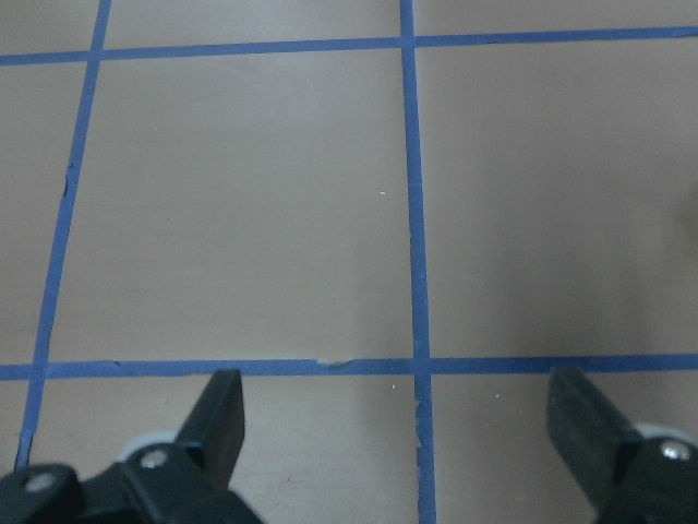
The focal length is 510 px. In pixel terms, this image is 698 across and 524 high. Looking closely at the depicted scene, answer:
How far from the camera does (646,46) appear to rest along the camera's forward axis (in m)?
0.36

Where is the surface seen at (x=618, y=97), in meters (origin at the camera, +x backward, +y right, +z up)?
(-0.354, 0.181, 0.113)

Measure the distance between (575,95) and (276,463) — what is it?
0.31m

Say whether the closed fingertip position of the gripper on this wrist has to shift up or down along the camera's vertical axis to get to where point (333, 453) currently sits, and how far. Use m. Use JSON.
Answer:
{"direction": "down", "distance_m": 0.073}

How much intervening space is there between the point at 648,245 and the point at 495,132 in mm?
122

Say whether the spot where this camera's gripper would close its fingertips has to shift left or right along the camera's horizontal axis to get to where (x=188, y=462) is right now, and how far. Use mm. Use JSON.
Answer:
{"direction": "left", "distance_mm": 45}

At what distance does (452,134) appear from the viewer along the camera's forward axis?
351 millimetres

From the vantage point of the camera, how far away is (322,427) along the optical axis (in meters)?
0.30

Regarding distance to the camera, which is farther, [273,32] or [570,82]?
[273,32]

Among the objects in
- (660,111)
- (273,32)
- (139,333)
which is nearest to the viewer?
(139,333)

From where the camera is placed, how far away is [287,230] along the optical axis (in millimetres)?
336

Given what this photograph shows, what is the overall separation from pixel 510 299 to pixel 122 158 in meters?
0.28

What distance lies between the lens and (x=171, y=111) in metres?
0.37

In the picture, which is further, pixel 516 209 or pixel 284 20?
pixel 284 20

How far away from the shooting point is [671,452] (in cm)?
9.9

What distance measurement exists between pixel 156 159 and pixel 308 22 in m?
0.15

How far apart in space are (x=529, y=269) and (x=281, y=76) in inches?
8.68

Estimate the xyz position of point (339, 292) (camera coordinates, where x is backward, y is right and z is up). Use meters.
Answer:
(-0.322, -0.011, -0.020)

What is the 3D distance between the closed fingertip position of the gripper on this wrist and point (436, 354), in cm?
15.4

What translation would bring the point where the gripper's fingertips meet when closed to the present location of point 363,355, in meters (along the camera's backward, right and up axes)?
(-0.150, -0.008, -0.019)

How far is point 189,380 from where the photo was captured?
31.0 cm

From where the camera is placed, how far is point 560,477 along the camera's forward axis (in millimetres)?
284

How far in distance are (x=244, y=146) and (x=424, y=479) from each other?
0.800 ft

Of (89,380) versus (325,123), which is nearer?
(89,380)

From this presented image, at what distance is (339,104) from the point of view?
362 millimetres

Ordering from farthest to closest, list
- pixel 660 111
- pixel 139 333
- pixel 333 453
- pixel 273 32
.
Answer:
pixel 273 32, pixel 660 111, pixel 139 333, pixel 333 453

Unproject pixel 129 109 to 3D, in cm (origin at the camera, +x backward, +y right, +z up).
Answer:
(-36.9, -16.6, 10.9)
